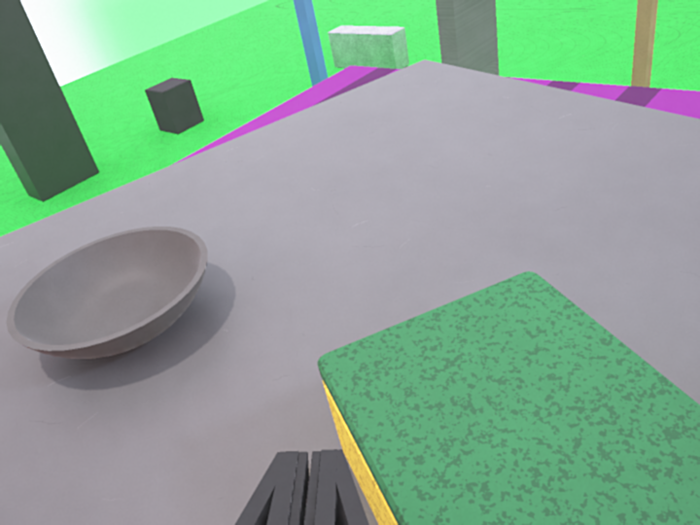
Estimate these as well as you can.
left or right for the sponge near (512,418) Hmm, right.
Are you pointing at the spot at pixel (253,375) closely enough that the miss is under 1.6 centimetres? No.
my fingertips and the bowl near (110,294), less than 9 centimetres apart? No.
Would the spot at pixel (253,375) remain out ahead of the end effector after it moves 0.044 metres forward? Yes.
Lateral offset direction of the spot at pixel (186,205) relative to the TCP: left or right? Left, no doubt.
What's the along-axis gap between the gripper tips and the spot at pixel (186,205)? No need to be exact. 25 centimetres or so.
